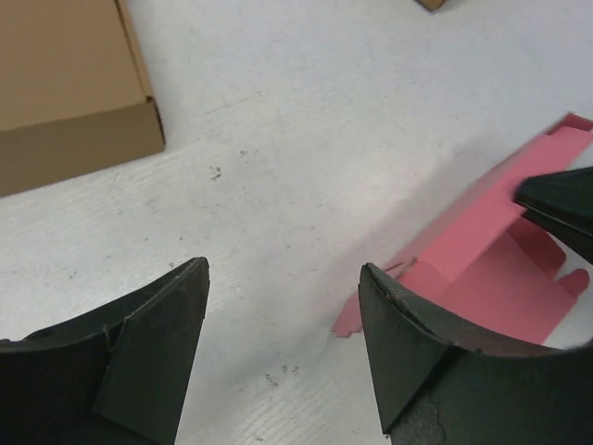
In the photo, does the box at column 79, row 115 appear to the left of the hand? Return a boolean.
True
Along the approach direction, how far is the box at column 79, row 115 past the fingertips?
0.092 metres along the approach axis.
